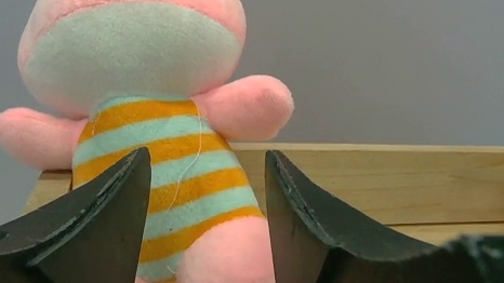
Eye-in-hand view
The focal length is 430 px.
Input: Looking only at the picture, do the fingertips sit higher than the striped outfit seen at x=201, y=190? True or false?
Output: True.
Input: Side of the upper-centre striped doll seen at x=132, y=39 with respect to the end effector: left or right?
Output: I'd say left.
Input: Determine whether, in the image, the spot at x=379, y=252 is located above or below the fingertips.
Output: The spot at x=379, y=252 appears below the fingertips in the image.
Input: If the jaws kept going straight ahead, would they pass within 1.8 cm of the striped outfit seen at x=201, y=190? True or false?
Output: false
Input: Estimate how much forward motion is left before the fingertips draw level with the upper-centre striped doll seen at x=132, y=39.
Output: Something like 5.1 cm.
